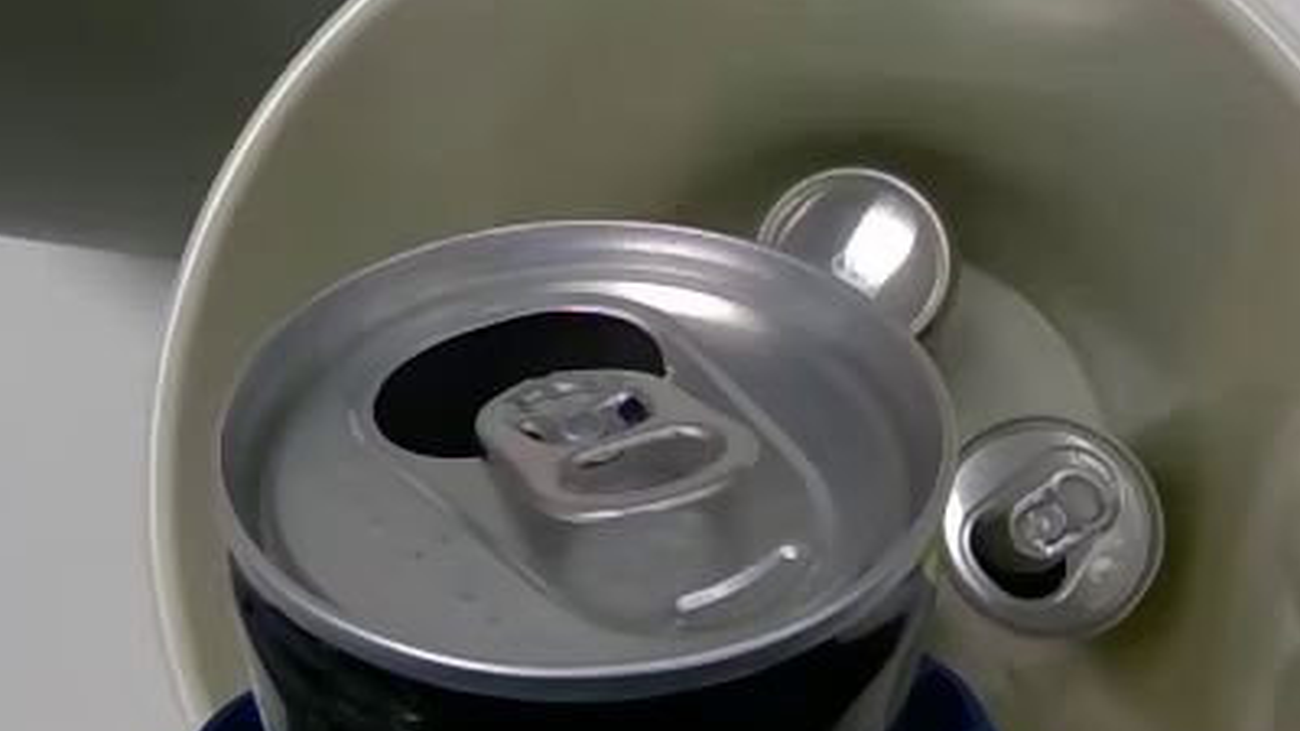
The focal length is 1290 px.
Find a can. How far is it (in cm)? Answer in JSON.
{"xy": [1022, 524], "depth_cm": 30.0}
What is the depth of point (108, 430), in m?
0.493
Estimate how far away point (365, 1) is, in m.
0.239
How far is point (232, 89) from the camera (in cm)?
37.7
